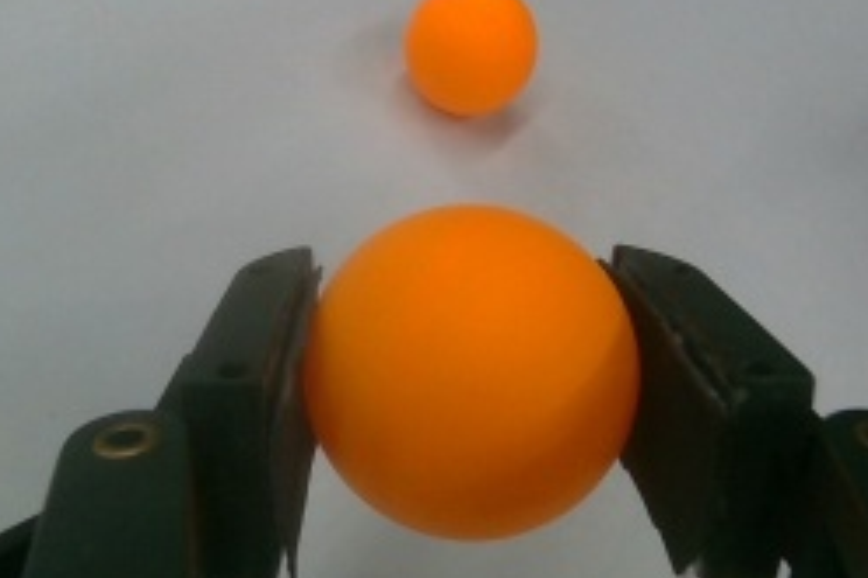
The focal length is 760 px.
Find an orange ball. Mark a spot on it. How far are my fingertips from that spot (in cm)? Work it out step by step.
Where the fingertips would meet: at (453, 313), depth ≈ 11.4 cm
Orange ball: at (474, 29), depth ≈ 21.3 cm
Forward = object depth − fingertip depth = 21.3 − 11.4 = 9.9 cm
Right of the fingertips ≈ 1.4 cm
Down from the fingertips ≈ -7.3 cm
Total distance = √(forward² + right² + down²) = √(9.9² + 1.4² + (-7.3)²) = 12.4 cm
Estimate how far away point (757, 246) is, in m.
0.242
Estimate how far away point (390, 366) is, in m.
0.071
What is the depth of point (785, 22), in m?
0.318
